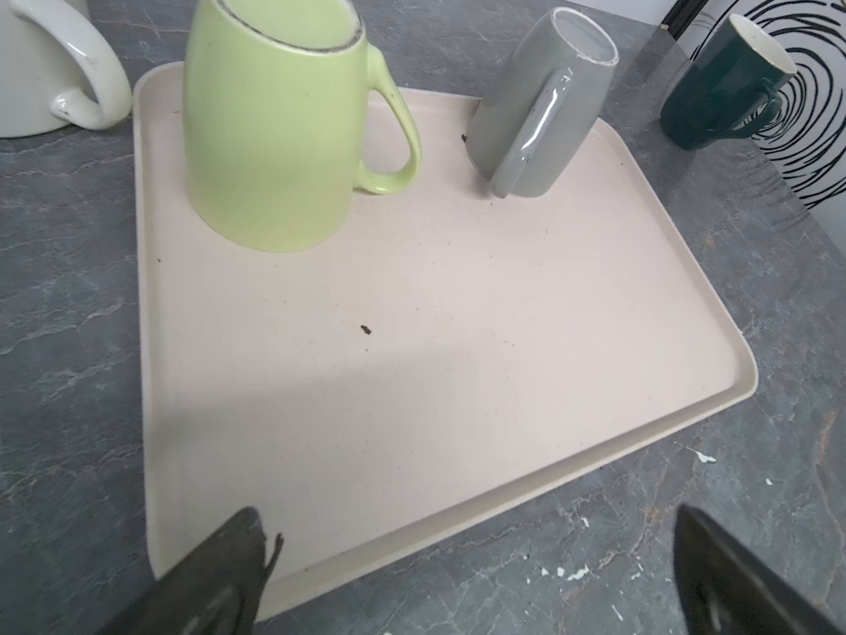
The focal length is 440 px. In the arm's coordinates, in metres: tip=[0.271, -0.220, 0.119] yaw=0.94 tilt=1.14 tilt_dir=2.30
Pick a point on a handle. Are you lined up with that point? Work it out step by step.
Handle: pixel (34, 4)
Going straight down, the gripper lands at: (360, 563)
Offset right in the picture ~ -0.164 m
Offset up in the picture ~ 0.165 m
Picture right, in the arm's axes = (cos(yaw), sin(yaw)) = (cos(0.94), sin(0.94)) = (0.590, 0.808)
Picture up, in the arm's axes = (-sin(yaw), cos(yaw)) = (-0.808, 0.590)
Move = offset right * picture right + offset up * picture up = -0.164 * (0.590, 0.808) + 0.165 * (-0.808, 0.590) = (-0.230, -0.035) m
New position = tip + move = (0.271, -0.220) + (-0.230, -0.035) = (0.041, -0.255) m
Distance to move = sqrt((-0.230)**2 + (-0.035)**2) = 0.233 m
Lined up (within 0.02 m)? 0.233 >= 0.02, so no
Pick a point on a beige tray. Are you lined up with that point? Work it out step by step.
Beige tray: pixel (556, 342)
Going straight down, the gripper lands at: (360, 563)
Offset right in the picture ~ 0.110 m
Offset up in the picture ~ 0.117 m
Picture right, in the arm's axes = (cos(yaw), sin(yaw)) = (cos(0.94), sin(0.94)) = (0.590, 0.808)
Picture up, in the arm's axes = (-sin(yaw), cos(yaw)) = (-0.808, 0.590)
Move = offset right * picture right + offset up * picture up = 0.110 * (0.590, 0.808) + 0.117 * (-0.808, 0.590) = (-0.030, 0.158) m
New position = tip + move = (0.271, -0.220) + (-0.030, 0.158) = (0.241, -0.062) m
Distance to move = sqrt((-0.030)**2 + 0.158**2) = 0.161 m
Lined up (within 0.02 m)? 0.161 >= 0.02, so no
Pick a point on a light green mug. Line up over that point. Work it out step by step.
Light green mug: pixel (282, 62)
Going straight down, the gripper lands at: (360, 563)
Offset right in the picture ~ -0.070 m
Offset up in the picture ~ 0.141 m
Picture right, in the arm's axes = (cos(yaw), sin(yaw)) = (cos(0.94), sin(0.94)) = (0.590, 0.808)
Picture up, in the arm's axes = (-sin(yaw), cos(yaw)) = (-0.808, 0.590)
Move = offset right * picture right + offset up * picture up = -0.070 * (0.590, 0.808) + 0.141 * (-0.808, 0.590) = (-0.155, 0.027) m
New position = tip + move = (0.271, -0.220) + (-0.155, 0.027) = (0.116, -0.193) m
Distance to move = sqrt((-0.155)**2 + 0.027**2) = 0.157 m
Lined up to begin with (within 0.02 m)? 0.157 >= 0.02, so no
